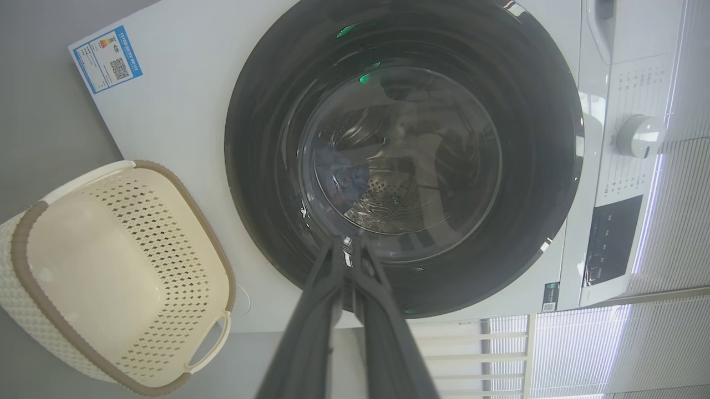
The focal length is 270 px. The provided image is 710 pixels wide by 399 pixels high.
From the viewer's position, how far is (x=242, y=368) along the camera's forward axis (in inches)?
27.17

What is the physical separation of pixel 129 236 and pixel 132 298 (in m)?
0.107

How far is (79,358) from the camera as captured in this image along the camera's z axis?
27.8 cm

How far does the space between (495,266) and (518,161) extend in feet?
0.534

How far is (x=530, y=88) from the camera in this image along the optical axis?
324mm

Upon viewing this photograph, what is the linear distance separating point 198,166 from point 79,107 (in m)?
0.209

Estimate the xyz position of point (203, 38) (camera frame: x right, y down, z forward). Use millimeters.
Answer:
(-204, -235, 352)

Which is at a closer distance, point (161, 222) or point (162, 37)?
point (162, 37)

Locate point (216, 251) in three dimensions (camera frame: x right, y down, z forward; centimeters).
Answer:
(-24.9, 6.9, 48.0)

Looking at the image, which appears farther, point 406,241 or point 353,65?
point 406,241

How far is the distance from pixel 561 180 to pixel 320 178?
1.133 feet

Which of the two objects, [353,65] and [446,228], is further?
[446,228]

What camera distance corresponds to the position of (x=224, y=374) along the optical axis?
62.4cm

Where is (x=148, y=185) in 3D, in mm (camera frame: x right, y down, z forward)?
(-318, -43, 407)

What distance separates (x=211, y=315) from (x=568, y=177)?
59.2 centimetres

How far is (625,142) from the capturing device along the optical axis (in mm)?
370

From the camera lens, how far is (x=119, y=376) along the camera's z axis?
29.1 cm

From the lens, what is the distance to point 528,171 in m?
0.364

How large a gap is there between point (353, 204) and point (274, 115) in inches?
7.39

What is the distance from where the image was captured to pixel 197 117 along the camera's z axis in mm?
398

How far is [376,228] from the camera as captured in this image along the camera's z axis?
1.549 feet
